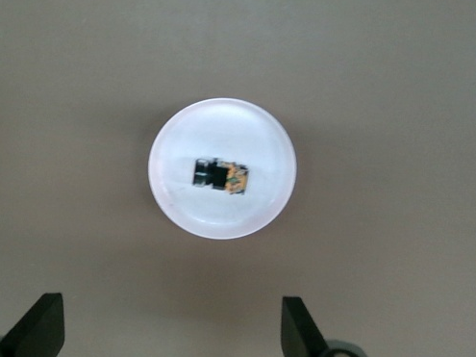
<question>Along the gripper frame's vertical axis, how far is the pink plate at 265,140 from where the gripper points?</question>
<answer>Move 6.1 centimeters up.</answer>
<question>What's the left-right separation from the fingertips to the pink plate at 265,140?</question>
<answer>About 9.6 centimeters to the right, I think.</answer>
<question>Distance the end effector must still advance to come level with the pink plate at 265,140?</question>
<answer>Something like 31.5 centimeters.</answer>
